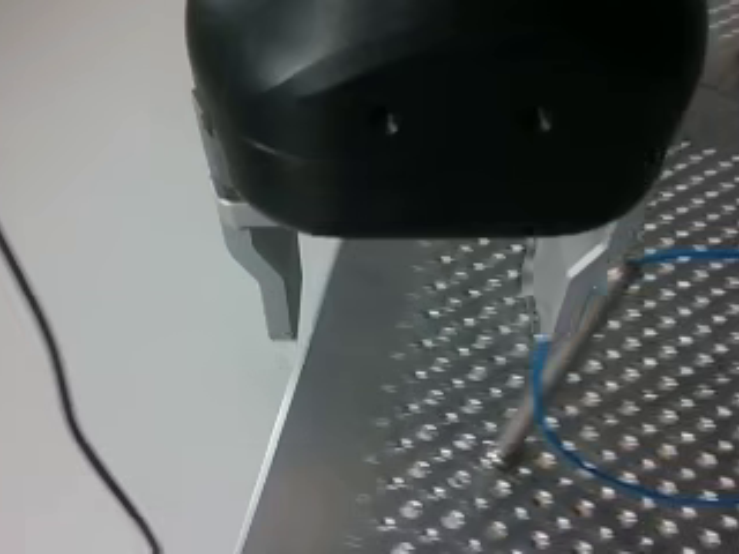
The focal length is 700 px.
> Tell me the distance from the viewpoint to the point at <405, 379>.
370 millimeters
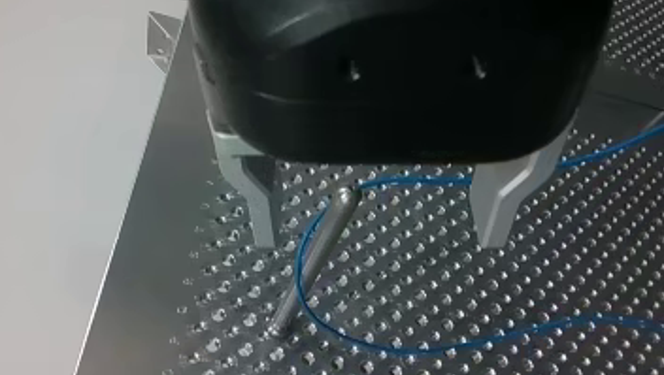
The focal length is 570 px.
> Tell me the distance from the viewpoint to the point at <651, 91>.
651 millimeters
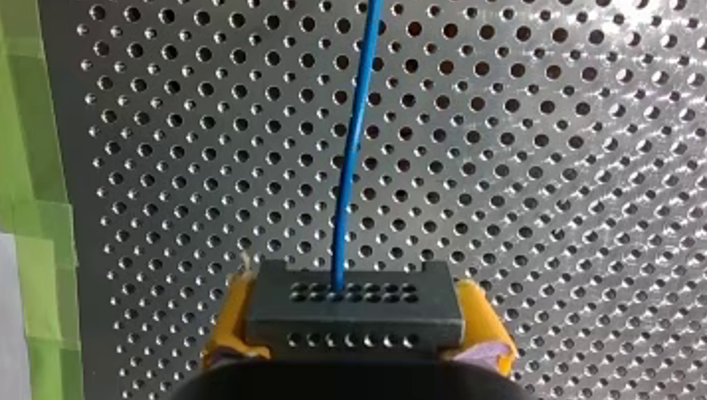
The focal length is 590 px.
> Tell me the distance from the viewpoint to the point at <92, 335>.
423 millimeters
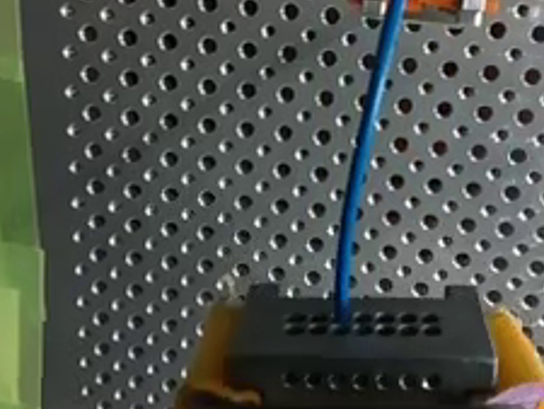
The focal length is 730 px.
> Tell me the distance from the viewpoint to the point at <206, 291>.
418 millimeters
